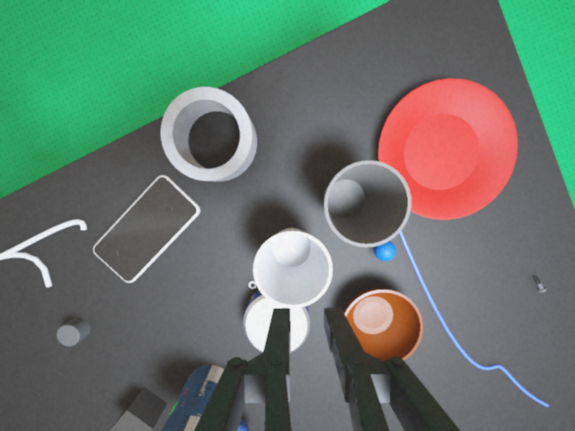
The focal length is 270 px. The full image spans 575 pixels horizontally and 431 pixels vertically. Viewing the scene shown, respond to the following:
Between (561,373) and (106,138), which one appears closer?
(561,373)

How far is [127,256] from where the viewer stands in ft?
1.19

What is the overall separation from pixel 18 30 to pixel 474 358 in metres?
1.95

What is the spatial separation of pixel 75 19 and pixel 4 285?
136.7 cm

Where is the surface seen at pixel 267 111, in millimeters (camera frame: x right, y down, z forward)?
(-26, -132, 348)

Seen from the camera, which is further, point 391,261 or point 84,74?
point 84,74

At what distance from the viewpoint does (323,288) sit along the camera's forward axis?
27.5 cm

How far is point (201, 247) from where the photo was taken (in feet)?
1.21

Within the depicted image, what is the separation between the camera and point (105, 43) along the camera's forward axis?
1.20 meters

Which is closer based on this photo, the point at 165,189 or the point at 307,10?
the point at 165,189

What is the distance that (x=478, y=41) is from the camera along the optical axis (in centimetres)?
33.7

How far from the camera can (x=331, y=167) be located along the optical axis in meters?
0.35

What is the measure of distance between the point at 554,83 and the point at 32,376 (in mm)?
1934

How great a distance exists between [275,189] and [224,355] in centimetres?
24.3

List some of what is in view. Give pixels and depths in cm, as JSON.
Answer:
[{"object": "phone", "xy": [146, 229], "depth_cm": 35.7}, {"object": "bowl", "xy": [384, 322], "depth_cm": 37.4}, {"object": "ball", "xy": [384, 251], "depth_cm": 34.0}, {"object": "can", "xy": [261, 320], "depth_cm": 34.2}, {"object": "cup", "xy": [292, 268], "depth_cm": 36.0}]

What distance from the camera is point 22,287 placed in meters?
0.38

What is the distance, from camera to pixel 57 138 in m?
1.25

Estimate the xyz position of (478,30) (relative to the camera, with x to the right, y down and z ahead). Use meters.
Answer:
(0.235, -0.228, 0.336)
